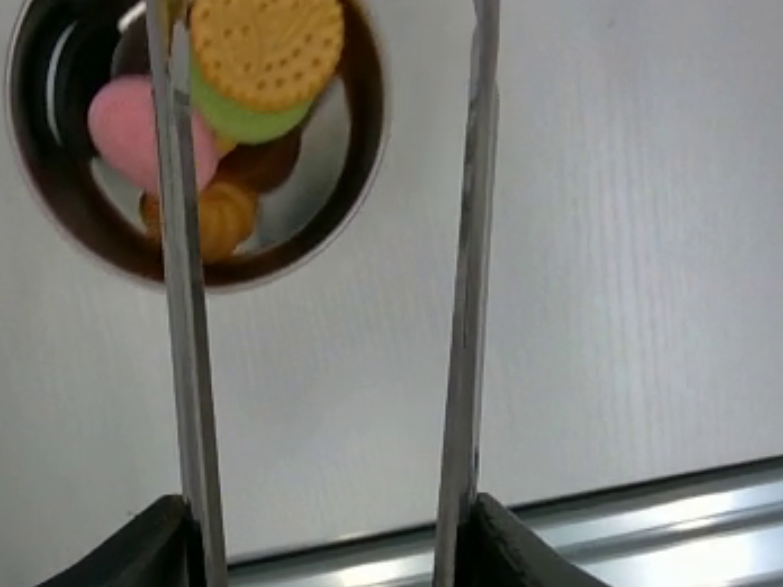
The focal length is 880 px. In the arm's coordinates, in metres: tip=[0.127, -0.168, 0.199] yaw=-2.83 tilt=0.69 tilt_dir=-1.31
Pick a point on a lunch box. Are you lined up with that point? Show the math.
Lunch box: pixel (55, 77)
Spot straight below the gripper: (310, 364)
Gap right in the image ~ -0.079 m
Gap up in the image ~ 0.097 m
Image right, in the arm's axes = (cos(yaw), sin(yaw)) = (cos(-2.83), sin(-2.83)) = (-0.952, -0.307)
Image up, in the arm's axes = (-sin(yaw), cos(yaw)) = (0.307, -0.952)
Move = gap right * image right + gap up * image up = -0.079 * (-0.952, -0.307) + 0.097 * (0.307, -0.952) = (0.105, -0.068) m
New position = tip + move = (0.127, -0.168) + (0.105, -0.068) = (0.232, -0.236) m
Distance to move = sqrt(0.105**2 + (-0.068)**2) = 0.125 m
Lined up (within 0.02 m)? 0.125 >= 0.02, so no
